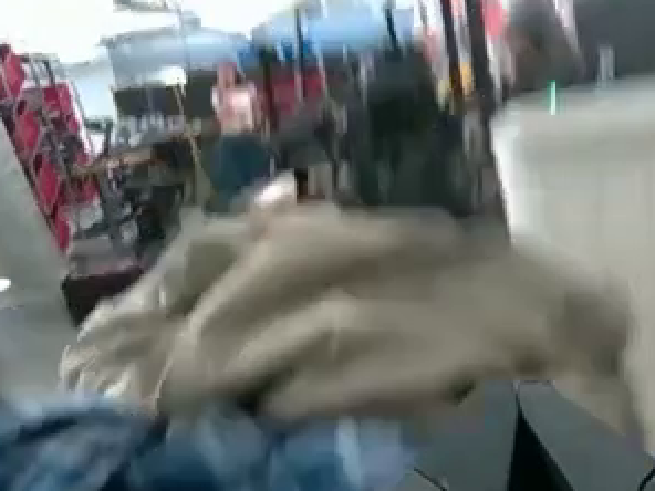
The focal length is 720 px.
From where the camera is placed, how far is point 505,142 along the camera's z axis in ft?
1.314

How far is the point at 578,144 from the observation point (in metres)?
0.388

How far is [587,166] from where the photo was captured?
391 mm

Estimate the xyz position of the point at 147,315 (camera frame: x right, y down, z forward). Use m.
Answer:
(-0.081, 0.033, 0.350)

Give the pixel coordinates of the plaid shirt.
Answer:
(74, 483)

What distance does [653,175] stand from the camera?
0.383 meters

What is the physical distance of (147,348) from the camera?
335 millimetres

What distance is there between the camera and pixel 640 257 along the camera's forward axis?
400 millimetres

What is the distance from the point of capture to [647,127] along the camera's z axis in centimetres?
37.4

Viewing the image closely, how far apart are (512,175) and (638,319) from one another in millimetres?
119

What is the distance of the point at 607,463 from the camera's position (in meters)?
0.070

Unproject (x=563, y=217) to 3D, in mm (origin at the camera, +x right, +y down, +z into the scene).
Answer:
(138, -17, 404)
